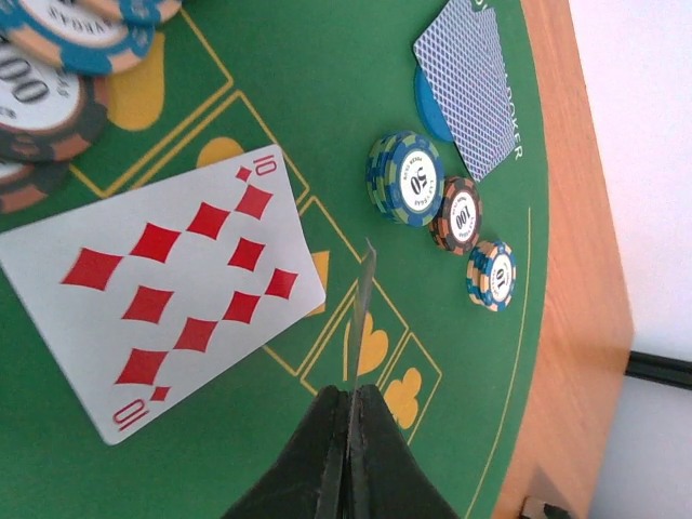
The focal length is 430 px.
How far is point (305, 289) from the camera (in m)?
0.162
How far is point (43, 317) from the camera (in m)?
0.103
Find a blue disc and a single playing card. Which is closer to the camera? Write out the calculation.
Blue disc: at (426, 107), depth ≈ 20.4 cm
Single playing card: at (276, 276), depth ≈ 15.1 cm
Depths: 15.1 < 20.4
Answer: single playing card
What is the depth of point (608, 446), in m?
0.580
